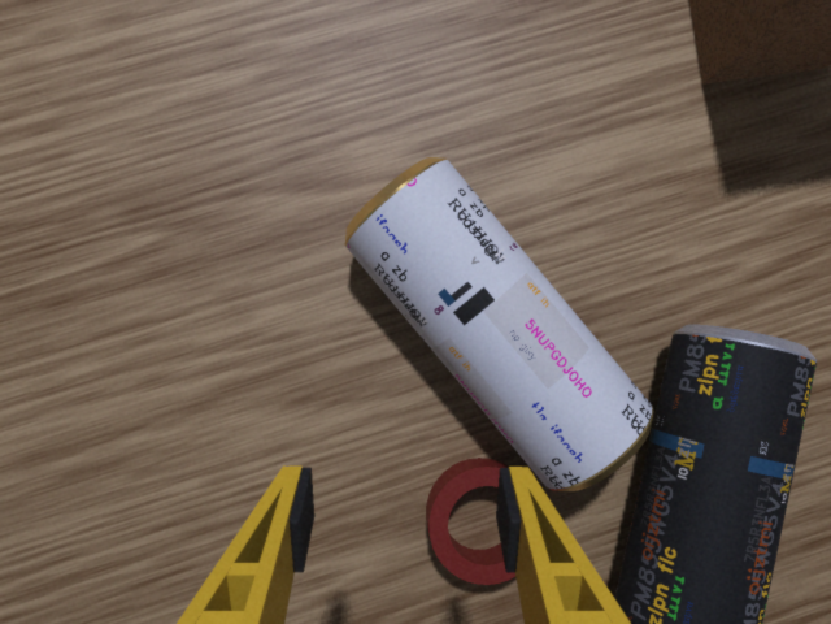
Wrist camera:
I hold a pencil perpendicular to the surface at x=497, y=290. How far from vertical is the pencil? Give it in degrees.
About 9°.
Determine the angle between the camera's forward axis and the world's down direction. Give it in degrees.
About 4°.
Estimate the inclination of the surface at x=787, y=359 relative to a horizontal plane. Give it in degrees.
About 7°.
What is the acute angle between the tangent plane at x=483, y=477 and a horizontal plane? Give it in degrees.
About 0°.
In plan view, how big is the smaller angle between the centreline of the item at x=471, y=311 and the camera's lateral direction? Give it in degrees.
About 50°.
